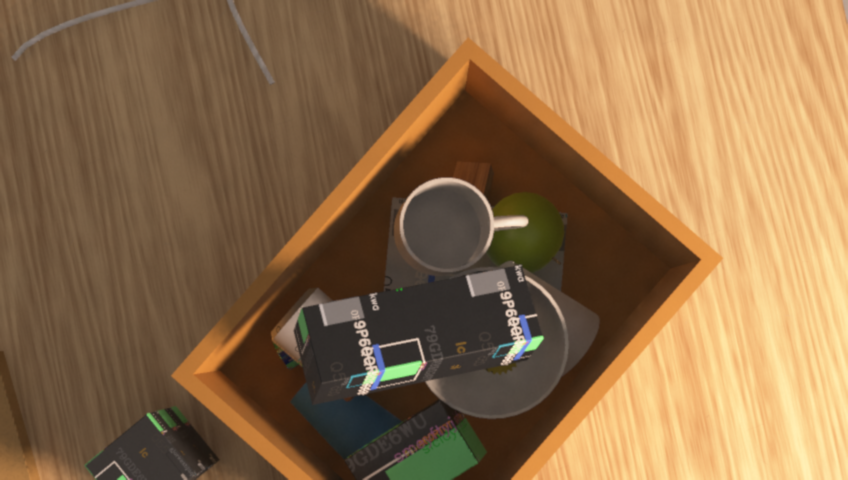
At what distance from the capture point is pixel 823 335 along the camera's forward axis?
1925mm

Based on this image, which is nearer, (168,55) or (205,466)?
(205,466)

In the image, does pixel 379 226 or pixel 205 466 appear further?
pixel 379 226

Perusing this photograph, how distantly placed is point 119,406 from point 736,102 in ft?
2.26

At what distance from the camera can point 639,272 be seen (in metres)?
1.93

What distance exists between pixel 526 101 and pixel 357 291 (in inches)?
12.38

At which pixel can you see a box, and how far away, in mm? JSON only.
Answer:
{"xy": [155, 451], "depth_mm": 1719}

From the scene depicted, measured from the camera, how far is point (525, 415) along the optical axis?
1.92 metres

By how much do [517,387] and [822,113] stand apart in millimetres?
436

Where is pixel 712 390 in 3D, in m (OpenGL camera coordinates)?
(0.288, -0.150, -1.922)

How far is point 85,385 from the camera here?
1923 mm

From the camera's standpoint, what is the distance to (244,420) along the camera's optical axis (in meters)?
1.70

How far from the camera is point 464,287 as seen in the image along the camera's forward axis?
1.70 m

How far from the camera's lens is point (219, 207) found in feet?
6.34

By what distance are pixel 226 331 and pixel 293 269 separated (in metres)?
0.11

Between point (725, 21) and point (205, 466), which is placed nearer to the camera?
point (205, 466)

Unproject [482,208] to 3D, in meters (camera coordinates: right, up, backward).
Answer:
(0.054, 0.029, -1.785)

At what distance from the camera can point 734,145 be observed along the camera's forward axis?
6.346 ft
